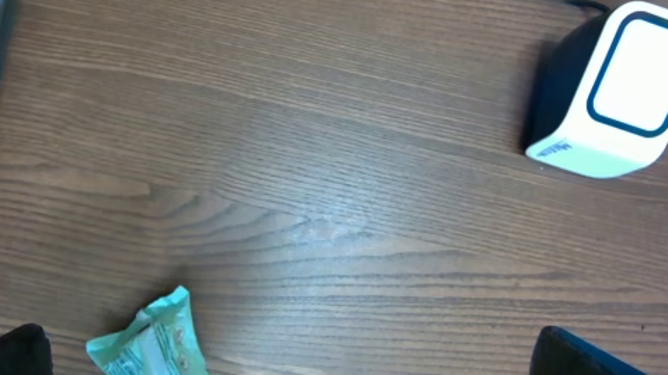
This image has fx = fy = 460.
Relative to where the gripper currently aims, the green packet at x=149, y=357 lies 9 cm left and 17 cm down.
The along-axis distance from the fingertips to the green packet at x=149, y=357 works out to 16 cm.
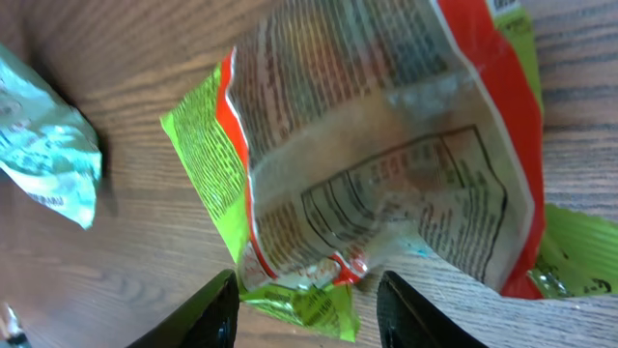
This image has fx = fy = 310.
The along-axis distance from the fingertips to the packet at x=50, y=155 works out to 12 cm.
